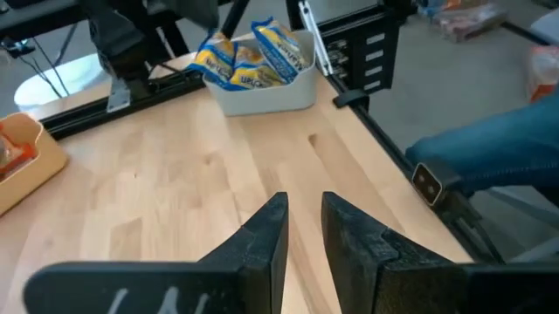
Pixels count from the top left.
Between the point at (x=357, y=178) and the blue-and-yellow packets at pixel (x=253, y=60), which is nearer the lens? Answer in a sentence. Between the blue-and-yellow packets at pixel (x=253, y=60) and the point at (x=357, y=178), the one that comes first in depth is the point at (x=357, y=178).
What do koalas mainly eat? Koalas mainly eat eucalyptus leaves.
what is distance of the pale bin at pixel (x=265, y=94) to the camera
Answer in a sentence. The pale bin at pixel (x=265, y=94) appears at a camera distance of 479 mm.
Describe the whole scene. A light wooden table fills most of the view, with black gripper fingers in the foreground. A pale bin of blue-and-yellow packets sits near the far edge, and a tan bin with something orange-red in it is at the left. Black metal equipment stands around the table, and a blue-clothed limb is at the right.
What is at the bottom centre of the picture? It's a black gripper with two fingers.
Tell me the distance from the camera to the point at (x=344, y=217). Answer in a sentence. From where the picture was taken, the point at (x=344, y=217) is about 81 mm away.
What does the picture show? A black gripper is held over a light wooden tabletop with a bin of blue-and-yellow packets at the far side and a tan bin at the left.
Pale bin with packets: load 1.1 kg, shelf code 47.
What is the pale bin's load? The pale bin's load is 1.1 kg.
